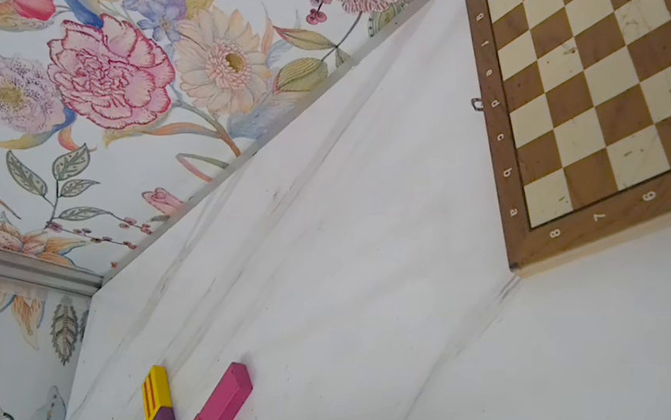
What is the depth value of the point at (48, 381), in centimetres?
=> It's about 87.5 centimetres away.
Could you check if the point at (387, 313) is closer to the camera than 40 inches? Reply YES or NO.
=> YES
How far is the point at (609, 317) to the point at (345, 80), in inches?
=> Just about 13.5 inches.
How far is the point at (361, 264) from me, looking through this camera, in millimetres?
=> Somewhere near 416 millimetres.
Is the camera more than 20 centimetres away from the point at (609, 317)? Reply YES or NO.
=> YES
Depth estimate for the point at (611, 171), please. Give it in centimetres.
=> About 26.2 centimetres.
